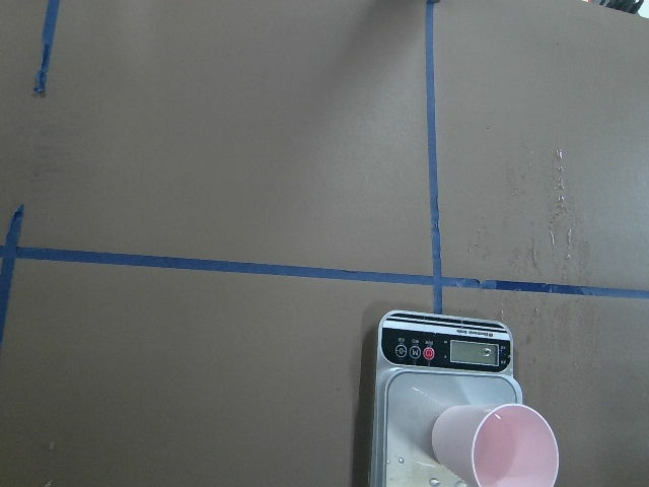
- Please determine how far apart the spot at x=403, y=80 and the spot at x=615, y=358 are. Measure in inches. Digits only.
= 15.8
- depth from camera for the spot at x=448, y=233
Measure in inches. Digits only.
= 20.3
- How much distance separates the camera from the spot at x=403, y=80 in inches? Digits only.
= 21.2
- How far is the spot at x=597, y=30 from where the picture was taken in inches? Digits only.
= 25.2
- 40 inches — is the spot at x=431, y=38 closer than that to the camera? Answer yes or no.
= Yes.
- how far away is the spot at x=583, y=231 from the camera in this shot
Measure in inches. Digits only.
= 22.3
- Check whether the spot at x=615, y=358 lies at a greater depth than the spot at x=116, y=159. Answer yes or no.
= Yes.
